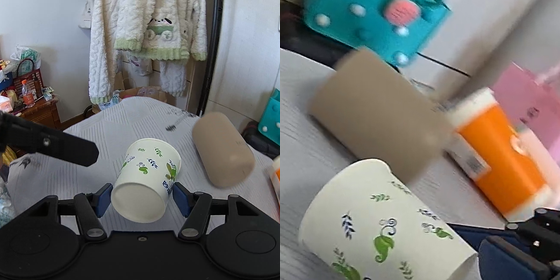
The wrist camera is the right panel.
How far away does the pink bag at x=536, y=104 sit from the point where this was shot?
Answer:
I'd estimate 1121 mm.
Can you see whether point x=330, y=195 or point x=341, y=28 is farther from the camera?
Answer:
It would be point x=341, y=28.
Need depth of point x=401, y=30 from the camera.
Answer:
Approximately 905 mm.
I want the depth gap: how far behind point x=459, y=188 is point x=417, y=76?
Answer:
Roughly 910 mm.
Which is further into the scene, point x=557, y=27 or point x=440, y=212?
Answer:
It would be point x=557, y=27.
What is the distance between point x=440, y=212 and the pink bag at x=536, y=104, measured point to point?
Answer:
Somewhere around 838 mm.
Between point x=330, y=195 and point x=459, y=188, how far is it?
Answer:
Around 234 mm.
how far apart point x=341, y=28 and point x=417, y=76
Answer:
They're about 494 mm apart.
